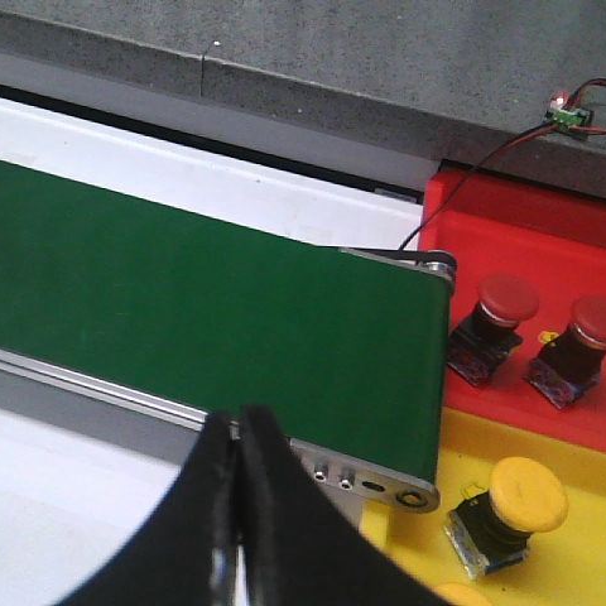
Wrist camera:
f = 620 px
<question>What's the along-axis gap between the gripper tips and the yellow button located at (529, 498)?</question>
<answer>5.9 in</answer>
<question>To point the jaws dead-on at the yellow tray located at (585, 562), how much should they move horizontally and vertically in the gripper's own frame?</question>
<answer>right 7.8 in, down 7.9 in</answer>
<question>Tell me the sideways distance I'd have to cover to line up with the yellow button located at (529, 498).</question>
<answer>right 5.5 in</answer>
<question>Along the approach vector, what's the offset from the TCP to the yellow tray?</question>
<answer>7.2 in</answer>
